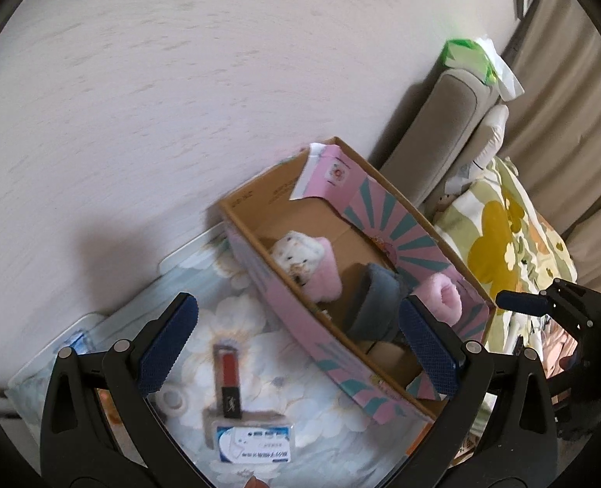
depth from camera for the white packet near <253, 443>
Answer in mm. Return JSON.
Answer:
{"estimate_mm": 205}
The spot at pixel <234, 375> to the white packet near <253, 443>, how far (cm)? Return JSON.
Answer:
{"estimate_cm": 9.4}
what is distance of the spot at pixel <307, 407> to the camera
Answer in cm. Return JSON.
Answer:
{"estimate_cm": 24.4}
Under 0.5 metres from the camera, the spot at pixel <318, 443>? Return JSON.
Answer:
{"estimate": true}
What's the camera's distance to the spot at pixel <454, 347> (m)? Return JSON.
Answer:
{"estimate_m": 0.068}
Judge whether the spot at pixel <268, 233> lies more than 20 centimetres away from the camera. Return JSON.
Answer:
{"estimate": true}
